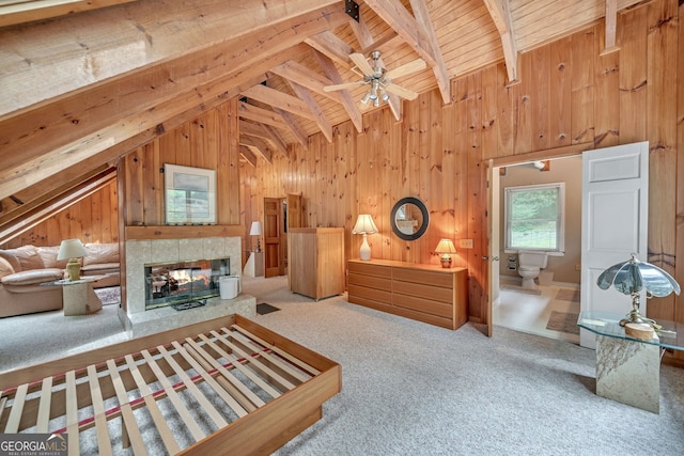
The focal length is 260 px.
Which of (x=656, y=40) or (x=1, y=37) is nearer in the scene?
(x=1, y=37)

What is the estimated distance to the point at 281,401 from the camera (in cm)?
127

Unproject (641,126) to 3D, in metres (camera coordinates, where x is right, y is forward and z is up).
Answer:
(2.91, 2.57, 0.99)

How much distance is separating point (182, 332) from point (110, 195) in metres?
5.84

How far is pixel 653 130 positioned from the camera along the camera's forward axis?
252cm

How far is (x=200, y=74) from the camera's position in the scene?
73.7 inches

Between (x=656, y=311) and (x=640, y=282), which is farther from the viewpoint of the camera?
(x=656, y=311)

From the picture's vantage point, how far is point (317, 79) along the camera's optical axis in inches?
158

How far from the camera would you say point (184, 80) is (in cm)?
178

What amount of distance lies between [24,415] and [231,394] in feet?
3.38

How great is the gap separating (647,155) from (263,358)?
388cm

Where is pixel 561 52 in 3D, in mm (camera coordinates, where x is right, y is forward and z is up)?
(2453, 2951, 1957)

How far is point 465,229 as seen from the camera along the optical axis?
12.1 feet

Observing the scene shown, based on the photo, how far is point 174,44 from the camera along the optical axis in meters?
1.07

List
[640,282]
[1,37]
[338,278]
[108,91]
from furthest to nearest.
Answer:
[338,278] > [640,282] > [108,91] > [1,37]

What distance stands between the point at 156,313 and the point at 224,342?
1581 mm

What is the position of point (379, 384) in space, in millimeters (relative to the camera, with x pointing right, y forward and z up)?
(312, 2176, -1293)

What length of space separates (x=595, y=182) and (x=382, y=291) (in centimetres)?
281

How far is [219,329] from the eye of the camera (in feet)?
7.87

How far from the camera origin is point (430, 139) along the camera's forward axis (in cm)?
403

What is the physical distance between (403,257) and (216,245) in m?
2.87

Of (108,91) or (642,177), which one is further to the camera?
(642,177)

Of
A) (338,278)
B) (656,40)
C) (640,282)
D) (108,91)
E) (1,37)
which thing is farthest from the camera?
(338,278)
